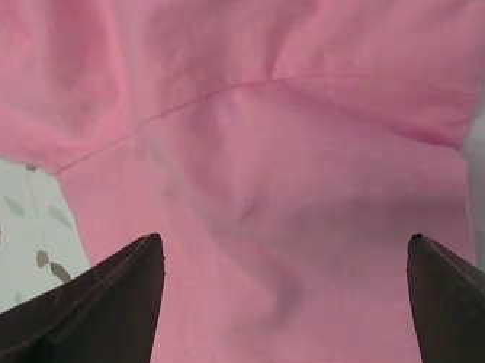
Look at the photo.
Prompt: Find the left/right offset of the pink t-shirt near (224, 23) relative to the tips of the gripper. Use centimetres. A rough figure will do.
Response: left: 2 cm

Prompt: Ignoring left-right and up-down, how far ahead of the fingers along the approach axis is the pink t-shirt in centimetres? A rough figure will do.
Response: 10 cm

